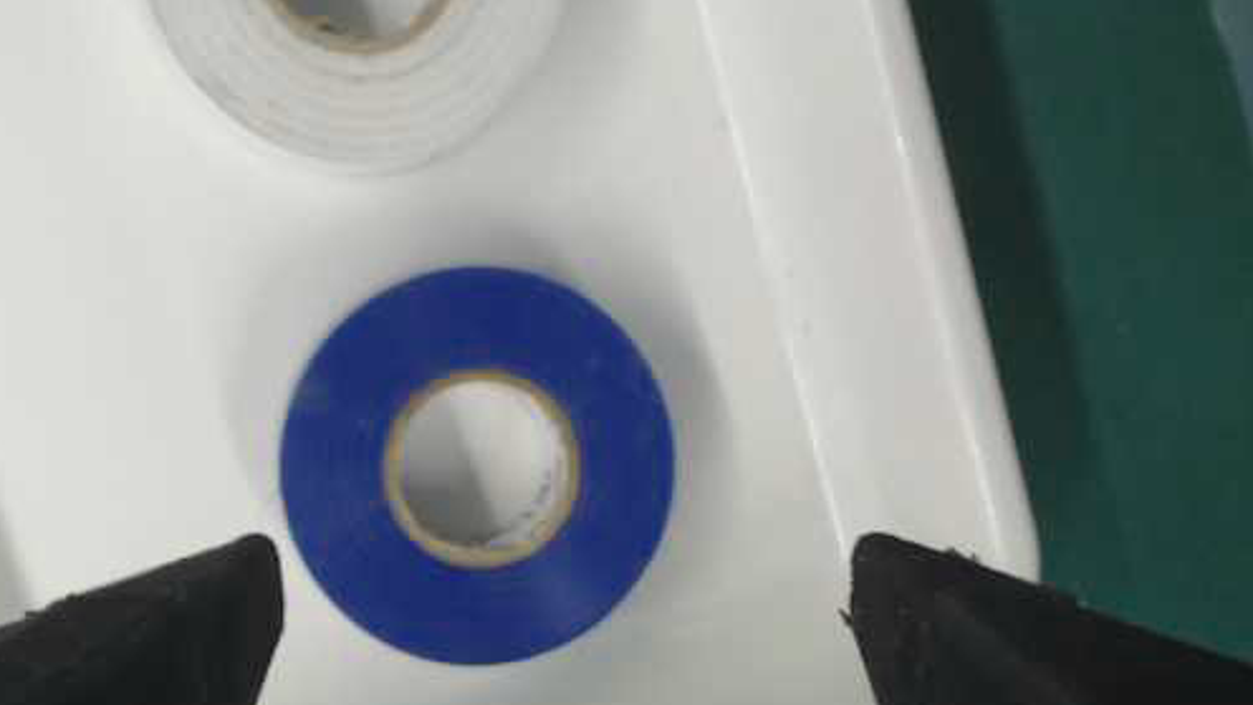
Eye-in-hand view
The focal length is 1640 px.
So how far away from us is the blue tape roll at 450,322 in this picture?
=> Approx. 0.305 m
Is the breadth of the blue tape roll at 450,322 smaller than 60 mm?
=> No
